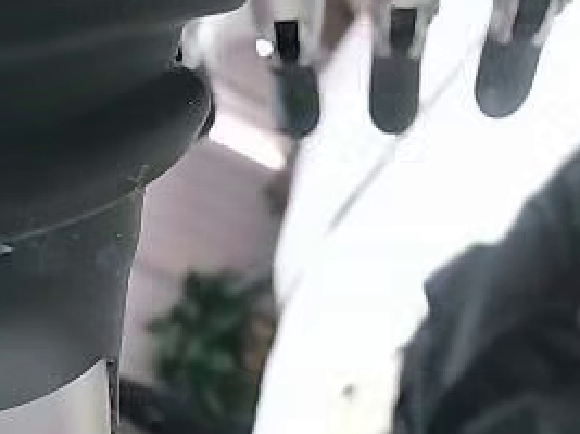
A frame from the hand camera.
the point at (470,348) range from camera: 44.0 cm.
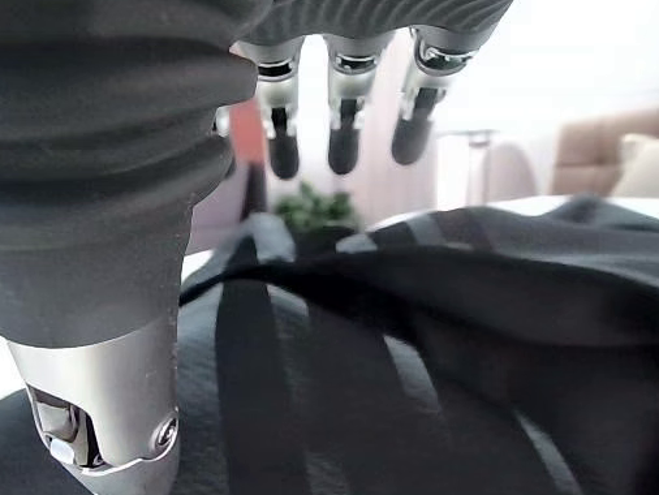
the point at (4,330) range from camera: 6.0 cm.
